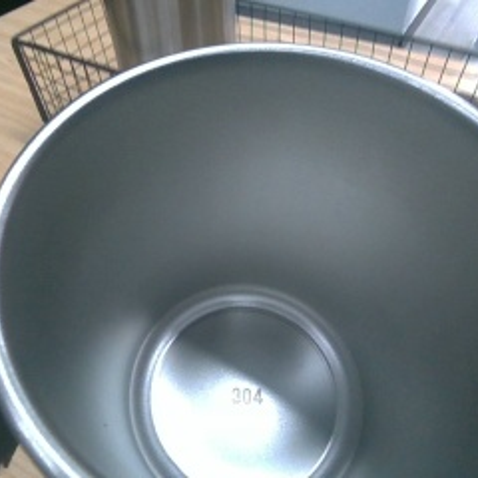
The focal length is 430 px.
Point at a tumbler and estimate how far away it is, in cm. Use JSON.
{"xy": [170, 24], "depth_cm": 26.1}
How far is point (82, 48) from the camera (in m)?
0.478
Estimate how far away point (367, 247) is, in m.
0.102
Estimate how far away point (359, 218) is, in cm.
10.0
